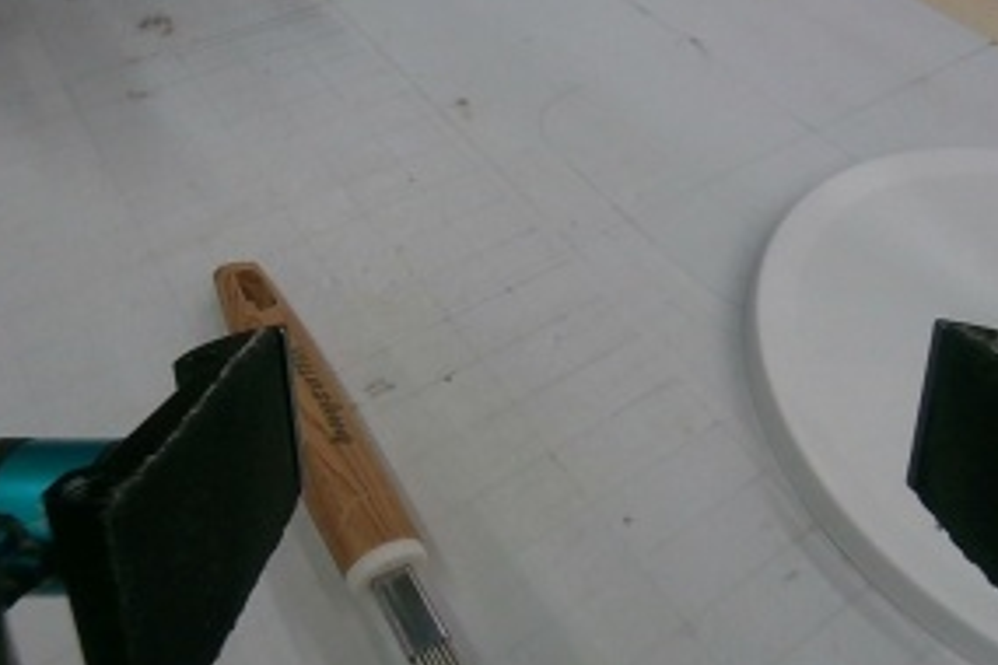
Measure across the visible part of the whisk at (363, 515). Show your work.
True size ≈ 1.9 cm
Opposite edges: (325, 535), (396, 498)
Size in the image = √((396 - 325)² + (535 - 498)²) = 80 px
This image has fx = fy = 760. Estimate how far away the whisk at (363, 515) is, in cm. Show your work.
Distance = focal length · true size / size in the image = 760 · 1.9 / 80 = 18.1 cm
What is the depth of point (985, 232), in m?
0.265
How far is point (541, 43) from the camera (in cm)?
35.4
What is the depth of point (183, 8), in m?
0.364
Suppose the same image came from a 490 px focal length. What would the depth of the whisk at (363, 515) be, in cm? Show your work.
Distance = focal length · true size / size in the image = 490 · 1.9 / 80 = 11.6 cm
